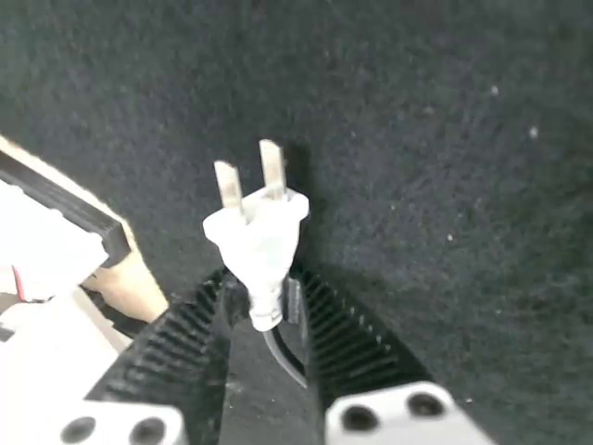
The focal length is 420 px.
depth at the white two-prong plug near (255, 232): 0.104 m
the surface at (133, 132) camera depth: 0.115 m
closer one (the surface at (442, 289), the surface at (534, 158)): The surface at (534, 158)
Distance (the surface at (583, 190), the white two-prong plug near (255, 232)): 0.072 m
the surface at (184, 137) camera distance: 0.111 m
